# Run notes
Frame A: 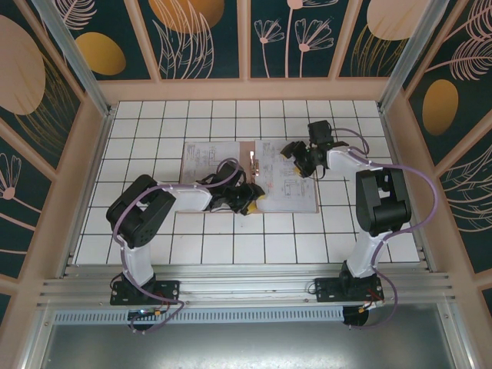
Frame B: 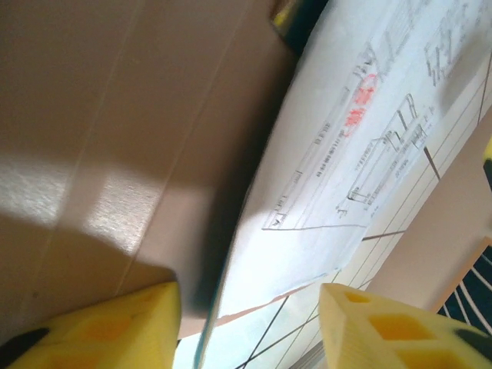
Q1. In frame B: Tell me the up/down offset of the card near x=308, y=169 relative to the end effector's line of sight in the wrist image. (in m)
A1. 0.027 meters up

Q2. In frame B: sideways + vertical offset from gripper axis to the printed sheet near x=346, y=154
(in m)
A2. 0.044 meters to the right, then 0.025 meters up

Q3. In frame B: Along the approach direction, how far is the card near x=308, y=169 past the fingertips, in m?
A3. about 0.036 meters

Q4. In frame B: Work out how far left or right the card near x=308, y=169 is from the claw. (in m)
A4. 0.022 meters to the right

